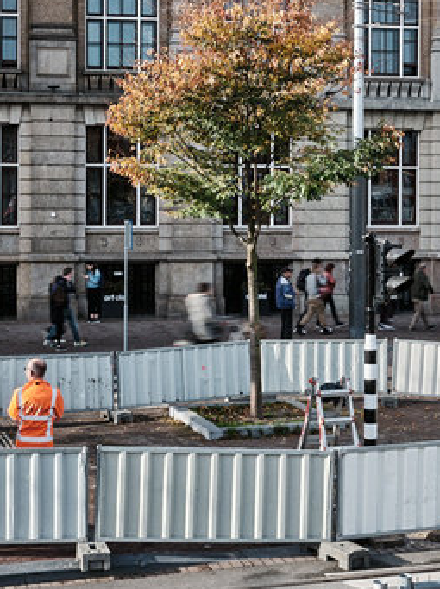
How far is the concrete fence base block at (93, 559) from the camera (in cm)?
925.8
